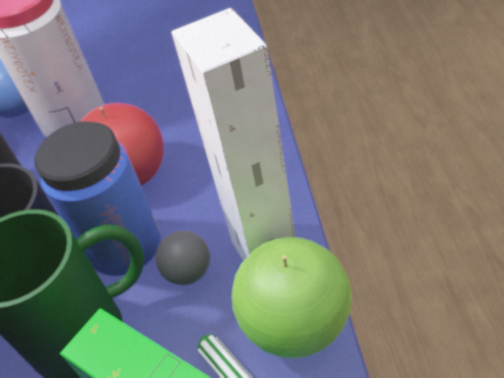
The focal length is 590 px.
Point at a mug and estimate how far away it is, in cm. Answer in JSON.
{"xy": [63, 294], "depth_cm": 37.3}
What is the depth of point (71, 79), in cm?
56.2
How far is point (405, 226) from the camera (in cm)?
148.7
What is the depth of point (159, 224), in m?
0.519
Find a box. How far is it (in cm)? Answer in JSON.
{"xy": [238, 126], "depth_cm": 34.7}
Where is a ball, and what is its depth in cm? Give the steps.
Pixel: (183, 257)
Edge pixels: (156, 257), (209, 257)
Size in pixels = 209 - 156 = 53 px
Actual size ≈ 4.1 cm
Distance from the camera = focal length · actual size / size in pixels = 590 · 4.1 / 53 = 45.6 cm
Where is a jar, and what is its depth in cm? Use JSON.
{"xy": [97, 191], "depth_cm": 41.1}
